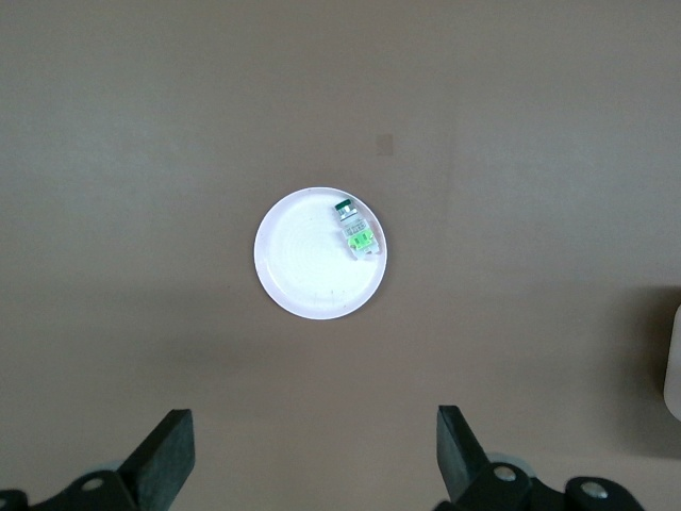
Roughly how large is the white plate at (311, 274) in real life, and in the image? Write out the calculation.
Real size ≈ 18.5 cm
Opposite edges: (254, 253), (386, 253)
Size in pixels = 386 − 254 = 132 px
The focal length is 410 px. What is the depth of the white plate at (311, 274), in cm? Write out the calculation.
Distance from the camera = focal length × real size / size in pixels = 410 × 18.5 / 132 = 57.5 cm
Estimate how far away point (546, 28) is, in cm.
55.9
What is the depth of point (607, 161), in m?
0.572
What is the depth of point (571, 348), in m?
0.595
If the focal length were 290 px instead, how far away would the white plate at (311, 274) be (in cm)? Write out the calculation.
Distance from the camera = focal length × real size / size in pixels = 290 × 18.5 / 132 = 40.6 cm
